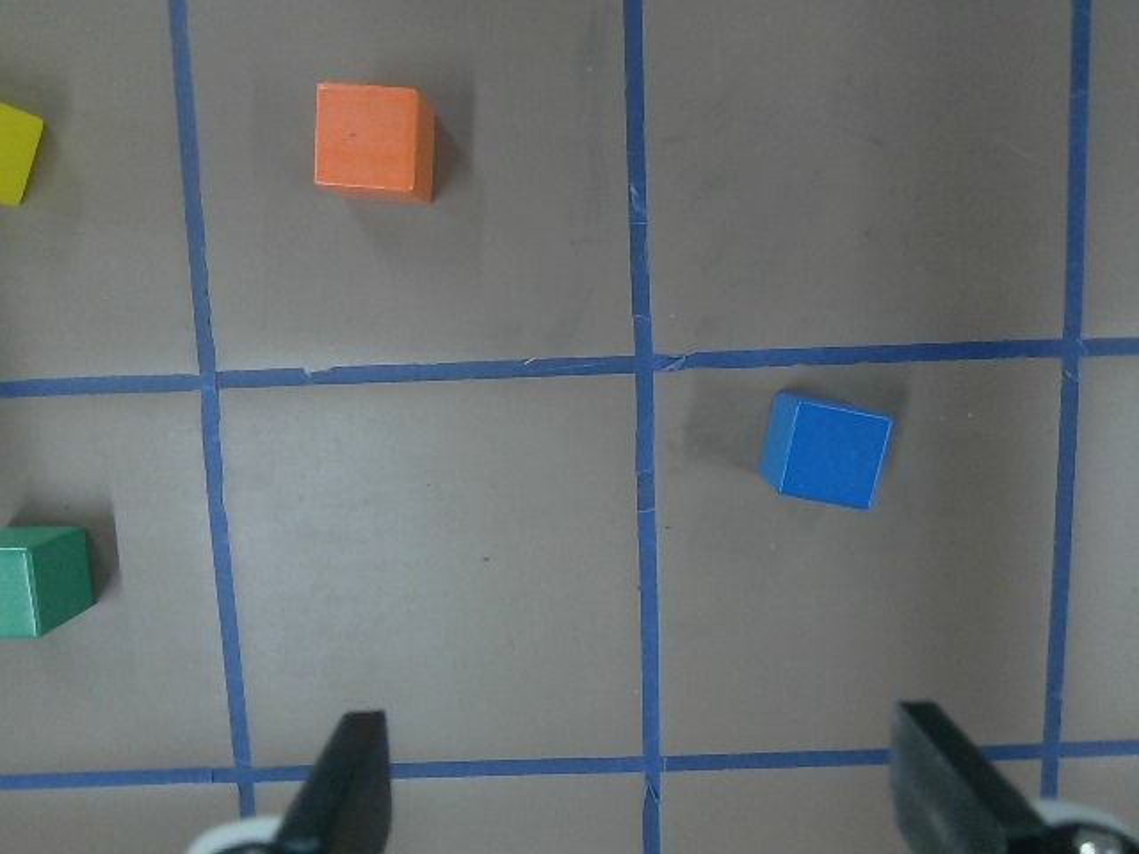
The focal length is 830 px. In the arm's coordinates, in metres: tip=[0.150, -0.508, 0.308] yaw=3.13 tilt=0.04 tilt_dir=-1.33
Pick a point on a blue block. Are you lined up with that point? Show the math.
Blue block: pixel (824, 449)
Going straight down, the gripper lands at: (602, 491)
Offset right in the picture ≈ 0.111 m
Offset up in the picture ≈ 0.026 m
Picture right, in the arm's axes = (cos(yaw), sin(yaw)) = (cos(3.13), sin(3.13)) = (-1.000, 0.012)
Picture up, in the arm's axes = (-sin(yaw), cos(yaw)) = (-0.012, -1.000)
Move = offset right × picture right + offset up × picture up = 0.111 × (-1.000, 0.012) + 0.026 × (-0.012, -1.000) = (-0.111, -0.025) m
Target = tip + move = (0.150, -0.508) + (-0.111, -0.025) = (0.039, -0.533) m
Distance to move = √((-0.111)² + (-0.025)²) = 0.114 m
Lined up (within 0.02 m)? 0.114 ≥ 0.02, so no
